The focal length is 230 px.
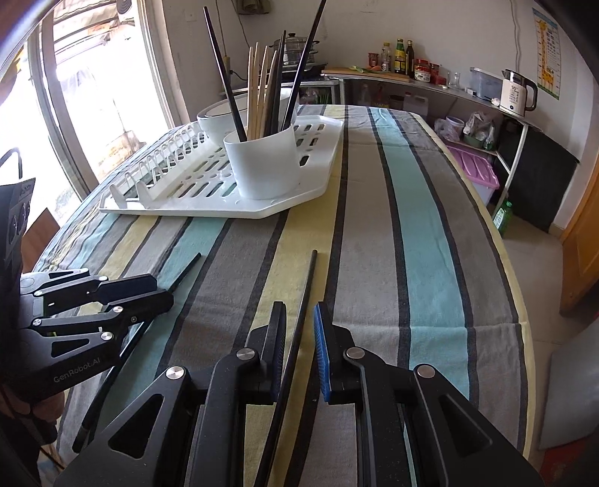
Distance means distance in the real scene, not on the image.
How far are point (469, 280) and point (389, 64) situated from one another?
1.48m

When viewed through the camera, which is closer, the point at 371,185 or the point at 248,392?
the point at 248,392

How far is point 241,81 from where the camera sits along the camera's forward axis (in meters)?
1.20

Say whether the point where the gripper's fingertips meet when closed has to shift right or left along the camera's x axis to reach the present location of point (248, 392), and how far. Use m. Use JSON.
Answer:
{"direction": "left", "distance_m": 0.017}

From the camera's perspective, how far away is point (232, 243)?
0.20 meters

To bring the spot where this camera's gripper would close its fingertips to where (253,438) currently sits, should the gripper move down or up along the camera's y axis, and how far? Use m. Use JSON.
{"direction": "down", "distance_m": 0.067}

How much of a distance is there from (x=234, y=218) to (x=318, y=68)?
4.269 ft

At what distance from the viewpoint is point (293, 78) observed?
95.5 cm

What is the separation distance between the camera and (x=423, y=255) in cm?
16.5

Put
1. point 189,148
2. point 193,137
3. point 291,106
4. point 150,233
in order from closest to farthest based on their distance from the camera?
point 291,106, point 150,233, point 189,148, point 193,137

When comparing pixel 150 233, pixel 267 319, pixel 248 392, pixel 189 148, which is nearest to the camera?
pixel 248 392

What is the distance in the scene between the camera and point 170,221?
0.23 meters

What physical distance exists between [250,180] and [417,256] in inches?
6.16

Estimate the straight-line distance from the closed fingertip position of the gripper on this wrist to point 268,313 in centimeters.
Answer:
2.9

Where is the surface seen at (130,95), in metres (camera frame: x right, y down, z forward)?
(-2.075, -1.934, 1.782)

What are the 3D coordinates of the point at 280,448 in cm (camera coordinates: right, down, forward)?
(-1.0, 10.7, 9.1)

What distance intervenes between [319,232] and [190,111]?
1259 mm

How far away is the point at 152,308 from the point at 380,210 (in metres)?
0.21

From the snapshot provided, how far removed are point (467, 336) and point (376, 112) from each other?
1.550ft

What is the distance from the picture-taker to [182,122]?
1046 mm

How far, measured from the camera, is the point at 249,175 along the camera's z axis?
0.20 m

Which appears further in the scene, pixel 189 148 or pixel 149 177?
pixel 189 148

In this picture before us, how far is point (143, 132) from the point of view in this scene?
216.2cm

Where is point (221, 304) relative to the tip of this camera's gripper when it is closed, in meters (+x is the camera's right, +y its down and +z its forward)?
(-0.056, 0.001, 0.027)

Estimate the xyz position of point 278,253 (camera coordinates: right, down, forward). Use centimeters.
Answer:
(-1.5, 0.1, 18.3)

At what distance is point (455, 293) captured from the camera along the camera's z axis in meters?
0.14

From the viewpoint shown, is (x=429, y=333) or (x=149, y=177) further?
(x=149, y=177)
